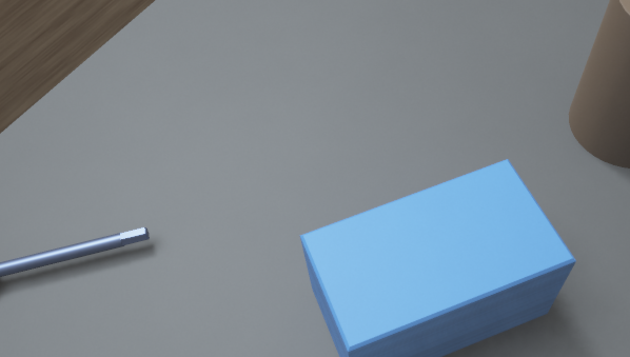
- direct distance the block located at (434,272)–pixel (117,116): 0.174 meters
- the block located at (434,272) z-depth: 0.194 meters
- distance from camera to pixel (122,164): 0.283 meters
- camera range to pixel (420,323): 0.186 meters
